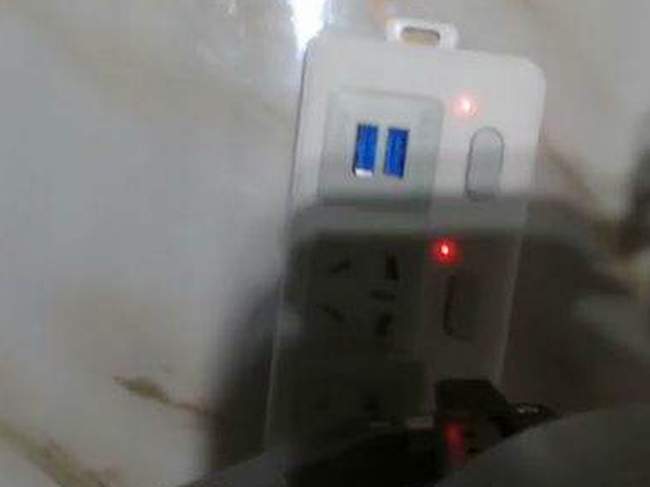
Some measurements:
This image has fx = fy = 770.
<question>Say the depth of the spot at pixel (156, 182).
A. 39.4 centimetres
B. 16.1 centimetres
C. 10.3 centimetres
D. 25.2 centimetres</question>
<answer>D.</answer>
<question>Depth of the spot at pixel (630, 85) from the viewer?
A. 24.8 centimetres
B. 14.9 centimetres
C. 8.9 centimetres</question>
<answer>A.</answer>
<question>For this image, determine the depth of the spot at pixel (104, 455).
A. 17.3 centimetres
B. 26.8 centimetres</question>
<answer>B.</answer>
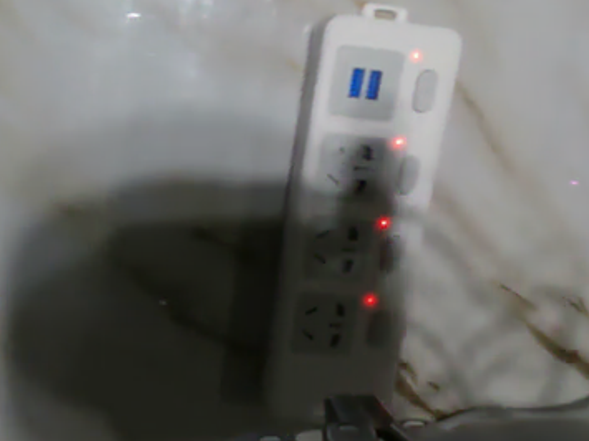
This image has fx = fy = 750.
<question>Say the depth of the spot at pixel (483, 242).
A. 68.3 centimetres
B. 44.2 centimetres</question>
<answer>B.</answer>
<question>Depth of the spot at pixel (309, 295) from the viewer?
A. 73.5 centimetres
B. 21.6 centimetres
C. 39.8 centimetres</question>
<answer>C.</answer>
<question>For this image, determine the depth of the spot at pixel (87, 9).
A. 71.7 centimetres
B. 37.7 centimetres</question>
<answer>B.</answer>
